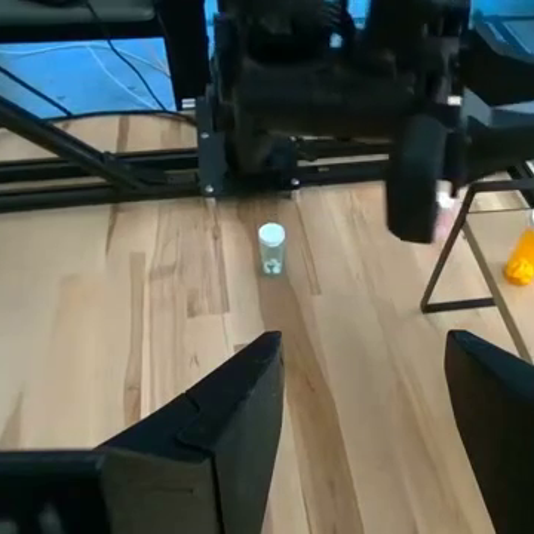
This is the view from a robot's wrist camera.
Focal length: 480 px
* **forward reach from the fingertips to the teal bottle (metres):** 0.38
